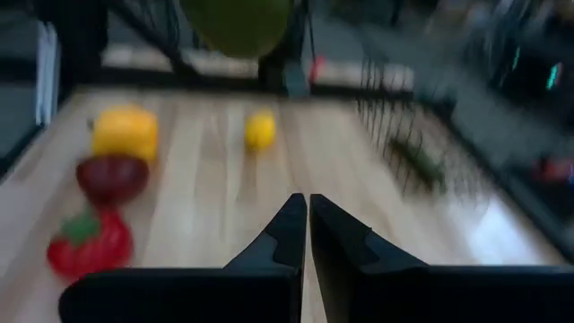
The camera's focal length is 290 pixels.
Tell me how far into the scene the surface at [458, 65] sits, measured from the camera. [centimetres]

The camera is 344.1 centimetres from the surface at [458, 65].

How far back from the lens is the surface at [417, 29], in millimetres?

Approximately 4214 millimetres.

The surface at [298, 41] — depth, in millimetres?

It's roughly 534 millimetres from the lens.

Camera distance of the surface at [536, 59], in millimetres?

Roughly 2585 millimetres.

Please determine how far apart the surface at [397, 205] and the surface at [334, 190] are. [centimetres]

roughly 9.5 centimetres

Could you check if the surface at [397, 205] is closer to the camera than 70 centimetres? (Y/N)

Y

